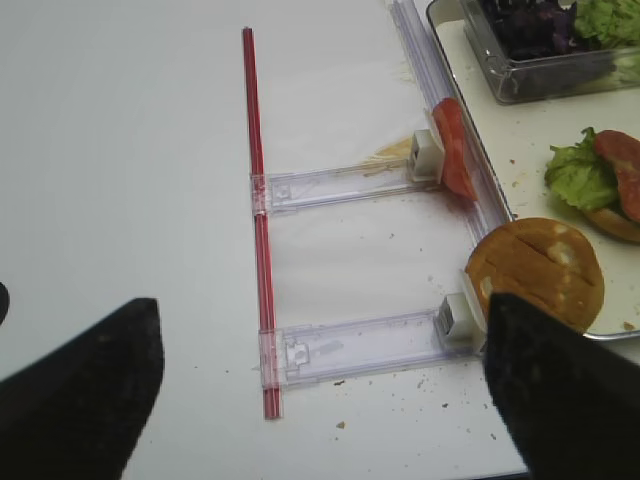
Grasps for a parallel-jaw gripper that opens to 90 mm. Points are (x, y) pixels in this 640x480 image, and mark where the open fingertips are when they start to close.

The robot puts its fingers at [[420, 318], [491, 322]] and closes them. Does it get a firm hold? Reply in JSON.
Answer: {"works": true}

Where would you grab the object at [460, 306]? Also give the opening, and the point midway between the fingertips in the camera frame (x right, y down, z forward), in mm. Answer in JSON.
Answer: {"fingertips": [[422, 317], [488, 315]], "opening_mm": 43, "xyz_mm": [88, 66, 323]}

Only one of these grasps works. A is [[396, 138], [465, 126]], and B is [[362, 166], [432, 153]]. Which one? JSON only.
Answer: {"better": "A", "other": "finger_hits_object"}

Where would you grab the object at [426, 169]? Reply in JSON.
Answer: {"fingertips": [[410, 186], [479, 118]]}

